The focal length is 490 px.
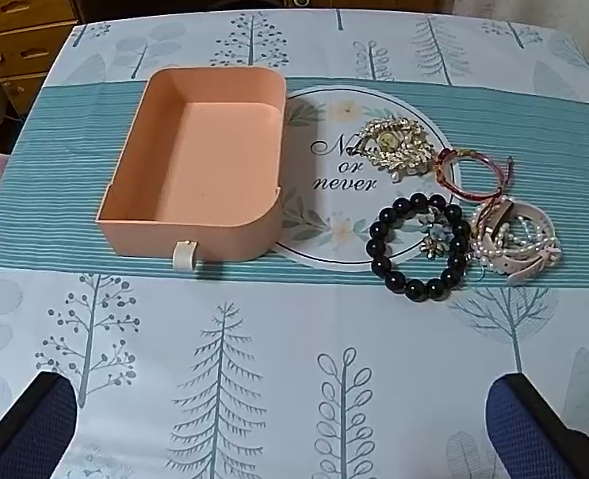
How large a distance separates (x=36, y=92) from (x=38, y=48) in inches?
6.76

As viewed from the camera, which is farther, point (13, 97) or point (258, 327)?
point (13, 97)

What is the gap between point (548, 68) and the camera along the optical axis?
0.502 meters

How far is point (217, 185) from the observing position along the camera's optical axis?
0.409m

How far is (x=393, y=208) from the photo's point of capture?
0.384 m

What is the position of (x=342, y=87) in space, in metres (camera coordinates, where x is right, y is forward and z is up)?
(0.049, 0.475, 0.153)

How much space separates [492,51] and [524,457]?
53.6 centimetres

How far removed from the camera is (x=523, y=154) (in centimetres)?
43.0

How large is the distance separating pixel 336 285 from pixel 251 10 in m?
0.373

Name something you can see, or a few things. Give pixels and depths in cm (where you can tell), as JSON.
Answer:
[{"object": "gold brooch", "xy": [394, 147], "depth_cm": 42.7}, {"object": "empty peach tray", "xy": [198, 166], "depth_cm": 42.0}, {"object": "red cord bracelet", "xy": [473, 173]}, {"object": "table", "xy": [278, 454], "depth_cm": 29.7}, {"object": "black bead bracelet", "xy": [417, 246]}]

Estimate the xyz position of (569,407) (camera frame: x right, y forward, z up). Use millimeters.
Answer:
(205, 305, -123)

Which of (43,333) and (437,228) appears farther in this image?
(437,228)

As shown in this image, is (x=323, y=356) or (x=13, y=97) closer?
(x=323, y=356)

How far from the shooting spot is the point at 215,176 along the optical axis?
1.362 feet

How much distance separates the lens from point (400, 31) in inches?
20.90

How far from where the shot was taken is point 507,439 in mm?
99

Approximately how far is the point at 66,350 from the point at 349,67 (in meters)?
0.386

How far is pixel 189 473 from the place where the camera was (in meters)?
0.290
